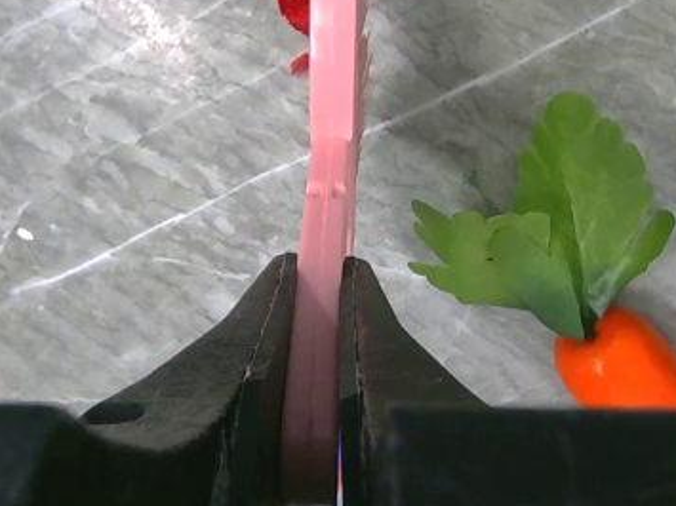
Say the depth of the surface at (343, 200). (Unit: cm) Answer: About 14.9 centimeters from the camera.
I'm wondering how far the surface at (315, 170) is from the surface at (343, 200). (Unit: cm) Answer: Looks like 1.0 centimeters.
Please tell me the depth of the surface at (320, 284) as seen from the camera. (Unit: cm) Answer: Around 12.8 centimeters.
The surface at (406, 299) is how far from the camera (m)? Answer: It's about 0.341 meters away.
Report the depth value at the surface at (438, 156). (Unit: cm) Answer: I'd say 31.5 centimeters.
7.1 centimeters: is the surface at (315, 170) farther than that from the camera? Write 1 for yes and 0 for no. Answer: 1
